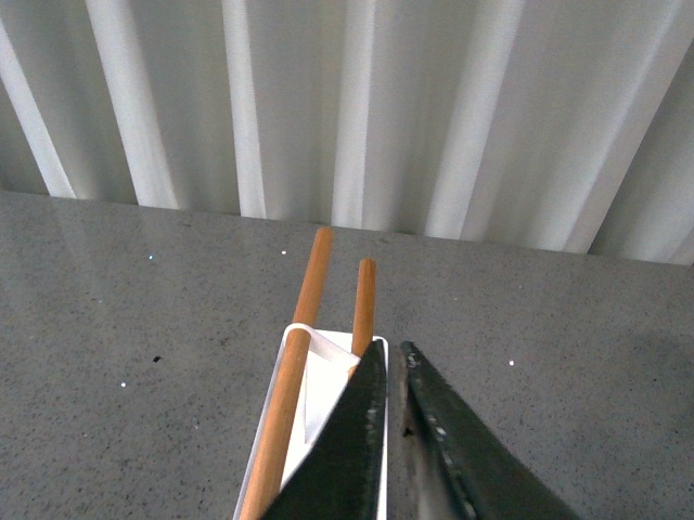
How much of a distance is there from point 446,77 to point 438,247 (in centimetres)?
22.1

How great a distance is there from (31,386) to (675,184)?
0.767 meters

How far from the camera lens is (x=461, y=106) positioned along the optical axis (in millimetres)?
516

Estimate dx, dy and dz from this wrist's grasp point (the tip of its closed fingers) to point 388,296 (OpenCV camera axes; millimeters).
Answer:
(41, 13, 407)

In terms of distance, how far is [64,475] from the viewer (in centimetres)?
31.4

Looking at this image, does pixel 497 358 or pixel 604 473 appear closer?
pixel 604 473

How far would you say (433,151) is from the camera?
0.570 m

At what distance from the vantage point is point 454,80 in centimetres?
50.6

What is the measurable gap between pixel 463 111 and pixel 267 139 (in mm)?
247

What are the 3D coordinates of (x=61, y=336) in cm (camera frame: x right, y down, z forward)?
(-28.2, 6.9, 42.4)

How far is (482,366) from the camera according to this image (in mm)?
426

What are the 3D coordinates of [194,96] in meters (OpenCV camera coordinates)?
(-0.201, -0.226, 0.569)

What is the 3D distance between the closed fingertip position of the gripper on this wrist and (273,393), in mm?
129

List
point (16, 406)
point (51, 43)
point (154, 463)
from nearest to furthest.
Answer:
1. point (154, 463)
2. point (16, 406)
3. point (51, 43)

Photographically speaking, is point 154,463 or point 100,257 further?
point 100,257

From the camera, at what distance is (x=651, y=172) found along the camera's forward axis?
57.8cm

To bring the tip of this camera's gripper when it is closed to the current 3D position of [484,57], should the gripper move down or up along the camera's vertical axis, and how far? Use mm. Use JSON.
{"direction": "up", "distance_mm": 253}

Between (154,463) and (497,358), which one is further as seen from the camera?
(497,358)

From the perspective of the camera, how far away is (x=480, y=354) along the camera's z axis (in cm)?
44.0

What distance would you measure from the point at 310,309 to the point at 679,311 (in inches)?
19.90

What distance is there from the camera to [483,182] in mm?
568

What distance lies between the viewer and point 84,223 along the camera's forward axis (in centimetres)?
59.9

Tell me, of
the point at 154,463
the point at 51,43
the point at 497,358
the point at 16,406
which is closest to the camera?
the point at 154,463

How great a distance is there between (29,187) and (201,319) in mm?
452

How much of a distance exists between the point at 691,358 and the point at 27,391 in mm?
654

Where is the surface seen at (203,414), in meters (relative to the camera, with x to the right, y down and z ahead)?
(-0.120, 0.124, 0.362)

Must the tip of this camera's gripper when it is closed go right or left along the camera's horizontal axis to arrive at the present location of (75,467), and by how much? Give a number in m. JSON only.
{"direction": "left", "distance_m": 0.211}
